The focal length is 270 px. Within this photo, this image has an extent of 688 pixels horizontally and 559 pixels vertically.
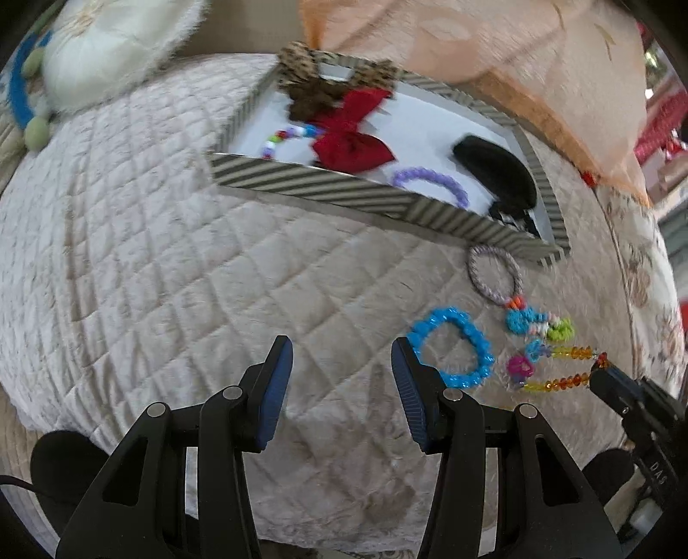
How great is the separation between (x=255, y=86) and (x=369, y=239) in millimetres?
180

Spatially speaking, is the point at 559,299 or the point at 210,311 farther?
the point at 559,299

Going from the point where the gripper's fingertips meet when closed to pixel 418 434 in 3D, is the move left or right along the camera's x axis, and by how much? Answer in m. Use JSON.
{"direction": "right", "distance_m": 0.025}

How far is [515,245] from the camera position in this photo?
0.642 feet

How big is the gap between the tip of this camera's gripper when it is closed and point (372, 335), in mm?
38

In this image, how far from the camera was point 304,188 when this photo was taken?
0.179 meters

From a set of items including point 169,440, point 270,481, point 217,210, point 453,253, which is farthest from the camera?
point 453,253

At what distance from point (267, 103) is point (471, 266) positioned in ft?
0.832

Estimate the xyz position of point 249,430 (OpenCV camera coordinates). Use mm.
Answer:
(-26, 42, 64)

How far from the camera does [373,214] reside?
0.198 m

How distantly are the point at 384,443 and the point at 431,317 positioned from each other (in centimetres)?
8.8

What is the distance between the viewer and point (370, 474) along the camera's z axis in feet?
0.425

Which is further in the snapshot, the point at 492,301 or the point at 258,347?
the point at 492,301

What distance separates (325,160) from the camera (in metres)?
0.192

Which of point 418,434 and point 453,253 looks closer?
point 418,434

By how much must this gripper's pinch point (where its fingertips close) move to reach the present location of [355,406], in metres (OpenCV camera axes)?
(0.009, 0.038, 0.013)

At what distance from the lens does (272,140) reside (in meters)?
0.202

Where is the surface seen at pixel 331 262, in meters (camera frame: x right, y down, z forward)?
(-0.006, -0.013, 0.177)

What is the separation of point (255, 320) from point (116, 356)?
10.4cm

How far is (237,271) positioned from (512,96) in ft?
1.603

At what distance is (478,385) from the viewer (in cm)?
15.9

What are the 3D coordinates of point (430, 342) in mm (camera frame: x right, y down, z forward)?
(60, 40, 167)

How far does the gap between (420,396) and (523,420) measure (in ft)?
0.117

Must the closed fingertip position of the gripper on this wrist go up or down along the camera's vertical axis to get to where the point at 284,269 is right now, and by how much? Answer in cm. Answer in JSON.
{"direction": "up", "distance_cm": 4.3}

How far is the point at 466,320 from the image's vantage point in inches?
6.75

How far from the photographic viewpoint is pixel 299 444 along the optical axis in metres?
0.130

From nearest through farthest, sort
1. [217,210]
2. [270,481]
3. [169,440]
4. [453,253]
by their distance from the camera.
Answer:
1. [169,440]
2. [270,481]
3. [217,210]
4. [453,253]
